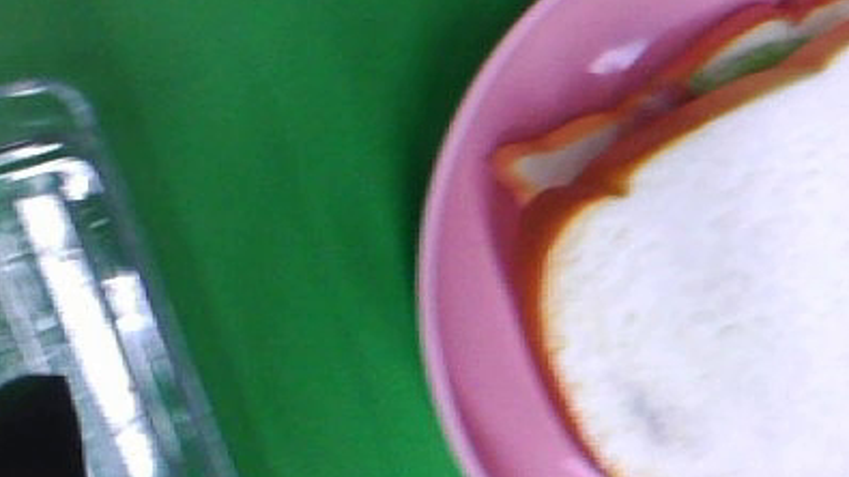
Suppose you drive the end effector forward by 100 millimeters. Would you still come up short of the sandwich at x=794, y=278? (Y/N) Y
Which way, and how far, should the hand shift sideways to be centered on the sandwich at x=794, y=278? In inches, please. It comes to 3.1 inches right.
